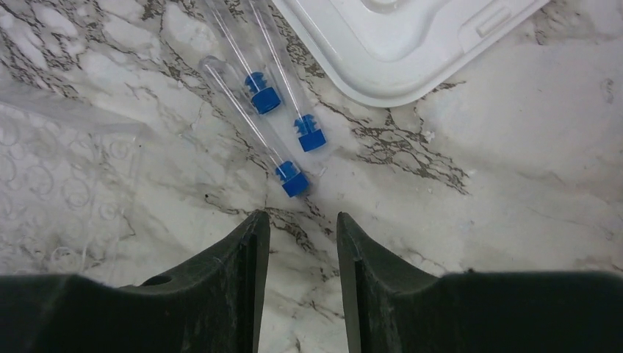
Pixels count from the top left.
gripper needs to line up with the blue-capped tube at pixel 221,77 — move left or right?
left

What direction should the gripper shift laterally to get closer to the white lid?
right

Along the camera's axes, how far is it from the white lid at pixel 390,45 to the blue cap at pixel 312,140 in each of left/right, up/down and forward/back?
left 3.7 cm / down 4.3 cm / forward 1.4 cm

